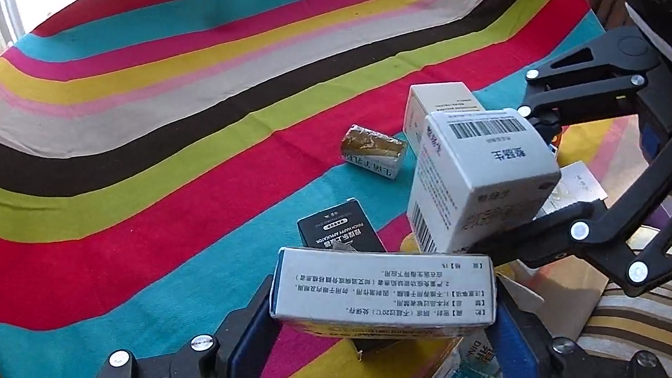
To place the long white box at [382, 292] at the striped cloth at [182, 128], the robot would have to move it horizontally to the left in the image.
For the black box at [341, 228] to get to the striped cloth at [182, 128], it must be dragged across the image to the left.
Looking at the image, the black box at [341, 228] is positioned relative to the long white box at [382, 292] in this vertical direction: up.
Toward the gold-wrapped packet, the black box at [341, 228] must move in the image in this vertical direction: up.
